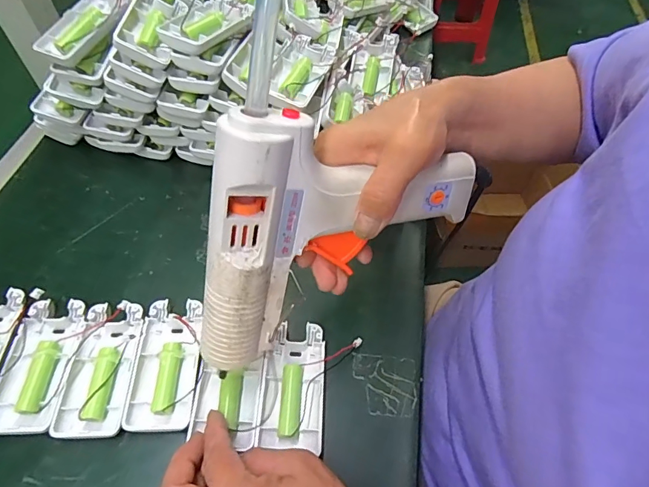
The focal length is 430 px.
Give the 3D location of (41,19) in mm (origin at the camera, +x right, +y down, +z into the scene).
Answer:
(-274, -218, 404)

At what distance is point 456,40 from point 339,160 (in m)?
1.960

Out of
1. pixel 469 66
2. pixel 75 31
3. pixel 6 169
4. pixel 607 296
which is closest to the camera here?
pixel 607 296

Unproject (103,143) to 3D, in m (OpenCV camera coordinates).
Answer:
(-0.216, -0.099, 0.416)

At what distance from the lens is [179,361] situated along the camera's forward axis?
32.2cm

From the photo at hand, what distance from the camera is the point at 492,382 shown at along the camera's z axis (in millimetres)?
282

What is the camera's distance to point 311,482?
242 millimetres

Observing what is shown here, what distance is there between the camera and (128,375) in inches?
12.45

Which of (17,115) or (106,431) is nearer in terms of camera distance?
(106,431)

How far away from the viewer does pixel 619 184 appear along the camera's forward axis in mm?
207

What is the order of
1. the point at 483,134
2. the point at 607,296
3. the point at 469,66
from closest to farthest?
the point at 607,296, the point at 483,134, the point at 469,66

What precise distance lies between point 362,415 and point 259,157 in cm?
21.3

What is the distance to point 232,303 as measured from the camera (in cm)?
25.0

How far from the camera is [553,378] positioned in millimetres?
223

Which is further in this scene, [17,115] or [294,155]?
[17,115]

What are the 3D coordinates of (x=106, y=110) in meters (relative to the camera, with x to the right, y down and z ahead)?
(-0.201, -0.123, 0.390)

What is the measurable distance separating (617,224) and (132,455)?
32.5cm

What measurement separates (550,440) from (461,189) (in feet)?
0.475

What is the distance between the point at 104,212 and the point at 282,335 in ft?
0.698

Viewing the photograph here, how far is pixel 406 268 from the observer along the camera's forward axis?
15.11 inches

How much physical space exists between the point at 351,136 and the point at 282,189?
5.6 cm

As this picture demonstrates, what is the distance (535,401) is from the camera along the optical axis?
0.769ft
